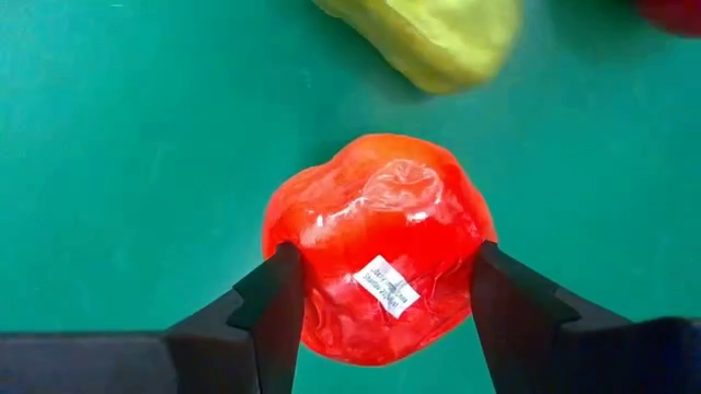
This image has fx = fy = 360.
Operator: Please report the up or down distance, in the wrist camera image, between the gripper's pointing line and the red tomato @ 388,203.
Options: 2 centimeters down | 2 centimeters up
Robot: 2 centimeters up
